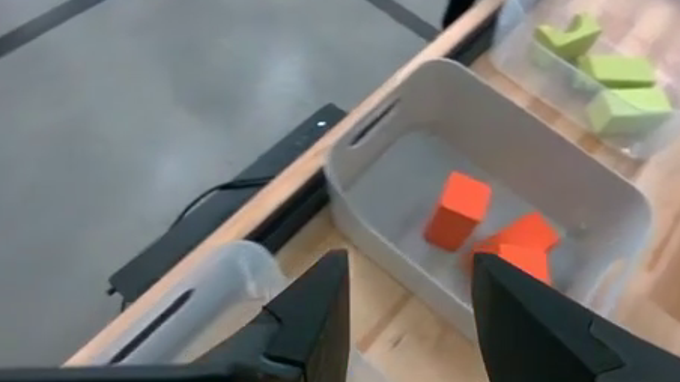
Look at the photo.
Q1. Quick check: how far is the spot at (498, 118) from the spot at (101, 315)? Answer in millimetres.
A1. about 1129 mm

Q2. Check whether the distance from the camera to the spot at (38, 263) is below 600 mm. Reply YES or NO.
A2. NO

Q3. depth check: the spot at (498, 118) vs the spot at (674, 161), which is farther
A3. the spot at (674, 161)

